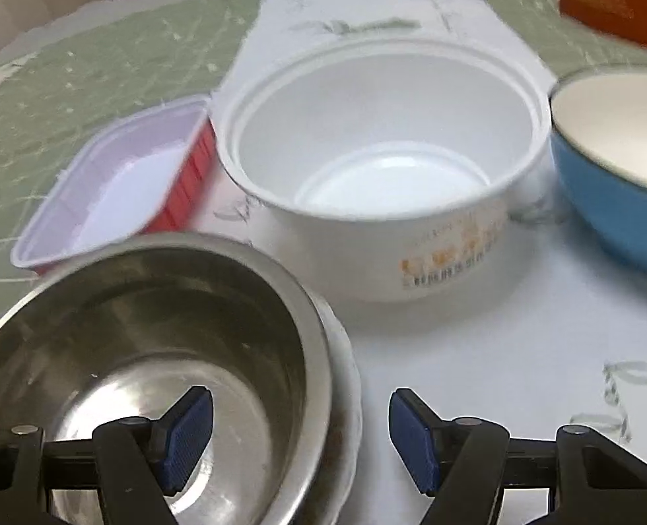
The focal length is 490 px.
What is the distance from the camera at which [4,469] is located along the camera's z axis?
0.215 feet

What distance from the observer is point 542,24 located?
0.46 meters

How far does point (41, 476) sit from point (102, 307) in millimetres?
122

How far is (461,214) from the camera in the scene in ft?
0.57

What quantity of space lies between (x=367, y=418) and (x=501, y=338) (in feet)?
0.22

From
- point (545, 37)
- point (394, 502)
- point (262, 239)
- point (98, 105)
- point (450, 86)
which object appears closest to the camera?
point (394, 502)

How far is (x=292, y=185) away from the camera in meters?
0.27

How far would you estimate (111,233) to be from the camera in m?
0.32

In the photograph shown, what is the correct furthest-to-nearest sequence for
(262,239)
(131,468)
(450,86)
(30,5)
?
(30,5)
(262,239)
(450,86)
(131,468)

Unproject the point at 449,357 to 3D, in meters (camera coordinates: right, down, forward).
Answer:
(0.054, 0.040, 0.202)

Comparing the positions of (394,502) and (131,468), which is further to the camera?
(394,502)

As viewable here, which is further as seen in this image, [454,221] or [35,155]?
[35,155]

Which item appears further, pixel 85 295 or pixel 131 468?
pixel 85 295

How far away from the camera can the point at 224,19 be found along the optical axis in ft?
2.16

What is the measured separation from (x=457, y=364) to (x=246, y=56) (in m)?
0.44

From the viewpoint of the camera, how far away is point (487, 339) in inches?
8.02

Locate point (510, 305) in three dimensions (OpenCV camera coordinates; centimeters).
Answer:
(8.5, 1.9, 21.4)

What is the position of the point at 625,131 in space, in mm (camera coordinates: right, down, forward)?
(174, -77, 239)

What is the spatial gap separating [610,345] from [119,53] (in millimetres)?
731

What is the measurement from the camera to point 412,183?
27.7cm

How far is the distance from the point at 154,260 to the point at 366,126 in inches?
6.35

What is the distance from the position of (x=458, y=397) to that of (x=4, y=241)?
0.35 meters

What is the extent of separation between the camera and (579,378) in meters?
0.18
